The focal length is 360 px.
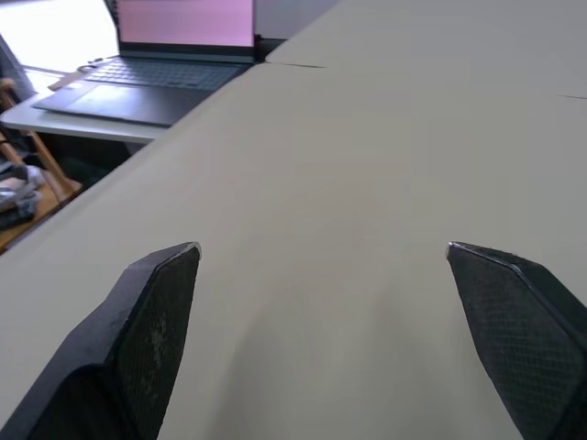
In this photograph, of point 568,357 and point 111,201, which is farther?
point 111,201

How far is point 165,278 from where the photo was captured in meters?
0.07

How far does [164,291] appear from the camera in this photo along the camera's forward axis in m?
0.07

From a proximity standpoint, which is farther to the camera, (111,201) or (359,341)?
(111,201)

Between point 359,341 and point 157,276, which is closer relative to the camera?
point 157,276

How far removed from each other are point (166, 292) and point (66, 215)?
0.16 meters

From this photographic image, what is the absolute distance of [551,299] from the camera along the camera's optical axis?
0.06 m

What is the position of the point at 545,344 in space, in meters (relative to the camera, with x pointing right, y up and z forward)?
(0.044, -0.022, 0.062)

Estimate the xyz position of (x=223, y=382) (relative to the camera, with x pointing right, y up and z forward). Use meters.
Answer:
(-0.022, -0.050, 0.110)

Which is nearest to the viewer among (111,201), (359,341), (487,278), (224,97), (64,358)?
(64,358)

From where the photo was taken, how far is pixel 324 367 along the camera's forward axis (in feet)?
0.37

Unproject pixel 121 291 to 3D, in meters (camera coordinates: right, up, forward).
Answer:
(-0.032, -0.014, 0.067)

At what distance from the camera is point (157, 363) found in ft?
0.23

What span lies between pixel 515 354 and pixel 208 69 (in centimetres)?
68.4

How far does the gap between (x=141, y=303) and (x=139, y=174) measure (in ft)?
0.58

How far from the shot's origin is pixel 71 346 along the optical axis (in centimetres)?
5.7

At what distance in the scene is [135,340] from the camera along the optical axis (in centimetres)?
6.0

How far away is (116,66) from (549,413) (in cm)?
86.1

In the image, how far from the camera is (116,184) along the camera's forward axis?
0.22 metres

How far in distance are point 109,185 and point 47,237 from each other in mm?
47

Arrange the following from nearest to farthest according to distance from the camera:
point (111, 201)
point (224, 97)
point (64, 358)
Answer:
point (64, 358), point (111, 201), point (224, 97)

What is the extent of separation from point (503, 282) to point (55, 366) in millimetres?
83

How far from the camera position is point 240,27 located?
676 mm
